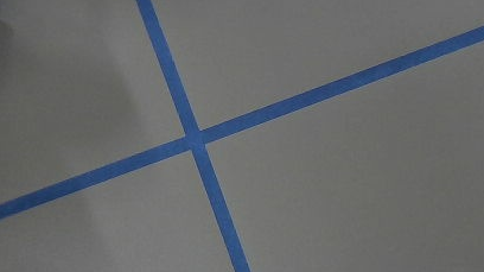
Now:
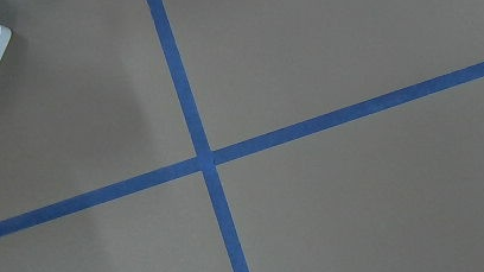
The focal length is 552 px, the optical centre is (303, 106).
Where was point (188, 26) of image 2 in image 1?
[170, 8]
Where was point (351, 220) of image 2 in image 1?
[340, 193]
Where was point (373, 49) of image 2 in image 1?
[355, 23]
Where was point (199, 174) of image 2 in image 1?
[189, 153]
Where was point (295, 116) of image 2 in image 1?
[281, 93]
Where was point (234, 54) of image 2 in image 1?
[218, 33]
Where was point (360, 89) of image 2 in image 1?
[344, 64]
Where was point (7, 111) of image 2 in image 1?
out of view
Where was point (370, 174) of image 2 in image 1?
[357, 147]
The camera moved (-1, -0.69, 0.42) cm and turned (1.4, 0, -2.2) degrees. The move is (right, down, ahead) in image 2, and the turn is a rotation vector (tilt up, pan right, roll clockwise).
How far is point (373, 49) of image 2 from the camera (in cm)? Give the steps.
In image 1: (355, 23)
Lens distortion: small
Corrected for the turn = (355, 23) rotated by (-1.4, 0, 2.2) degrees = (358, 39)
Shift in x = 358 − 373 = -15 px
Pixels from centre = 358 − 303 = 55 px
Depth = (focal length × move right − pixels from centre × move ahead) / shift = (552 × (-1) − 55 × 0.42) / (-15) = (-552 − 23.1) / (-15) = -575.1 / (-15) = 38.3 cm
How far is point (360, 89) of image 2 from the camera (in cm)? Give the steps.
In image 1: (344, 64)
Lens distortion: small
Corrected for the turn = (344, 64) rotated by (-1.4, 0, 2.2) degrees = (345, 79)
Shift in x = 345 − 360 = -15 px
Pixels from centre = 345 − 303 = 42 px
Depth = (focal length × move right − pixels from centre × move ahead) / shift = (552 × (-1) − 42 × 0.42) / (-15) = (-552 − 17.64) / (-15) = -569.64 / (-15) = 38.0 cm
